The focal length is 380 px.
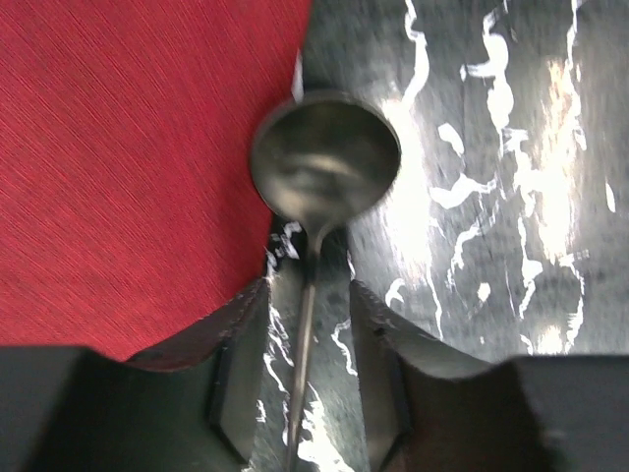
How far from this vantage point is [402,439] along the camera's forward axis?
0.070 metres

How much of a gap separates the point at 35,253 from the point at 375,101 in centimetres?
14.1

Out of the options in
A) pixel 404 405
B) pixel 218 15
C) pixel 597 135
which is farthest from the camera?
pixel 597 135

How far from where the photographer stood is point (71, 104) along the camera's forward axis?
127mm

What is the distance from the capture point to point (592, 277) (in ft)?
0.529

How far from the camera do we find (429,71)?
128mm

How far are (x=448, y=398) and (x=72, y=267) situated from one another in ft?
0.505

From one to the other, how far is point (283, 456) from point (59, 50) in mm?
203

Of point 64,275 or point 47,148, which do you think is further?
point 64,275

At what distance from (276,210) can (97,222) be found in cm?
6.9

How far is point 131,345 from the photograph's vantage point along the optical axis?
16.7 cm

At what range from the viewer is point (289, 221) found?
0.487 ft

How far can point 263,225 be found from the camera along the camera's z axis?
0.469ft

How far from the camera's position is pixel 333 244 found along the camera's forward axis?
152mm

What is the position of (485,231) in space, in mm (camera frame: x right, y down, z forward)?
(67, -3, 152)

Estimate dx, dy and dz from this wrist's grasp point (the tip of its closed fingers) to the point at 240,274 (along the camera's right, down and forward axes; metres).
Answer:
(-0.028, -0.005, 0.002)

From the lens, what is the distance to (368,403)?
0.107 meters

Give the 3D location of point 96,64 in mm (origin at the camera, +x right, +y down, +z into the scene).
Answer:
(-70, -56, 122)

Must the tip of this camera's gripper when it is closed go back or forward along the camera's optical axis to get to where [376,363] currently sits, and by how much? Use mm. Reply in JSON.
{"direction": "back", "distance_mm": 56}

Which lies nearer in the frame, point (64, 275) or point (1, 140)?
point (1, 140)

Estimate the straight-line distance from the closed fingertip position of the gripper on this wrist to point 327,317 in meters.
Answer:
0.023

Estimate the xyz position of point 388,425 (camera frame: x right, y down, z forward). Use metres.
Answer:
(0.015, 0.039, 0.080)

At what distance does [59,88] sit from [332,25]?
0.301 feet

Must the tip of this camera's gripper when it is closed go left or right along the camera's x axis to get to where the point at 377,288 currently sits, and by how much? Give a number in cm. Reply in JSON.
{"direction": "right", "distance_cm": 2.8}

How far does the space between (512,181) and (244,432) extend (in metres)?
0.125

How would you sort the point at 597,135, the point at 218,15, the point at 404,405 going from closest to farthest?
the point at 404,405 → the point at 218,15 → the point at 597,135

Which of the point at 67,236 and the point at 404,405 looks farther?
the point at 67,236
